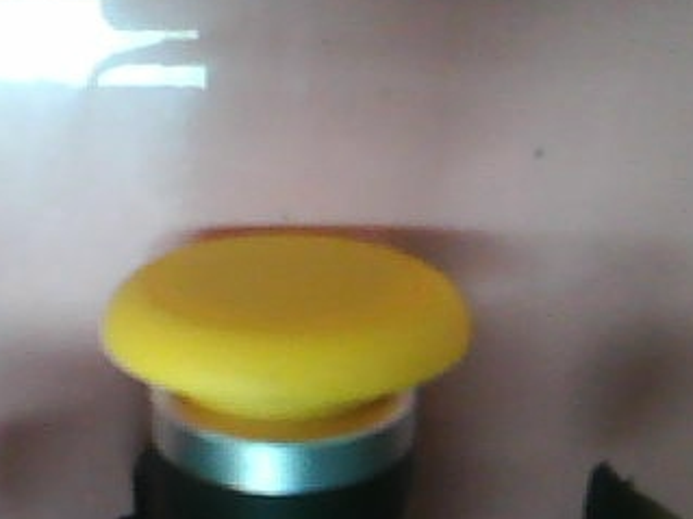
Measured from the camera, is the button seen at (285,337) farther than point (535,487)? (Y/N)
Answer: N
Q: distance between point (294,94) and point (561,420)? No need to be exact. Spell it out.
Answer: five centimetres
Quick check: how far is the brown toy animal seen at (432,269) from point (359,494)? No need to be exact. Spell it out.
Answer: no brown toy animal visible
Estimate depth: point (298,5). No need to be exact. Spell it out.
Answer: thirteen centimetres
